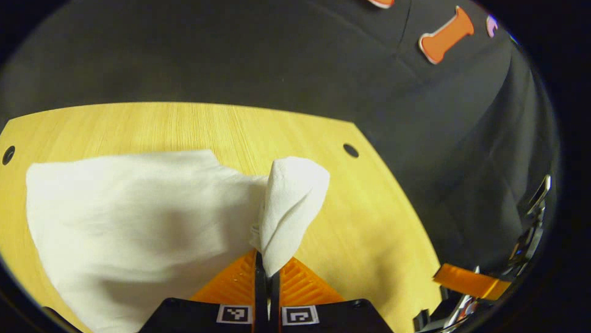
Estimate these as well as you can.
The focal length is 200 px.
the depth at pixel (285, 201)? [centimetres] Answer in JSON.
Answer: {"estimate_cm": 10.9}
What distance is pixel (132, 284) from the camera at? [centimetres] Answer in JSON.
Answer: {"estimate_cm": 11.3}
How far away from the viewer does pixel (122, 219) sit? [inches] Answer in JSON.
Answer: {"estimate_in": 6.0}
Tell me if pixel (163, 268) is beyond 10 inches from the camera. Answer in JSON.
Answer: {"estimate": false}
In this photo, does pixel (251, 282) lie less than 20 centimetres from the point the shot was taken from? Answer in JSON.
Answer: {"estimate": true}
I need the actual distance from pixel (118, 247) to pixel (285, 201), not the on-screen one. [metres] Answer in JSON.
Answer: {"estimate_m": 0.203}
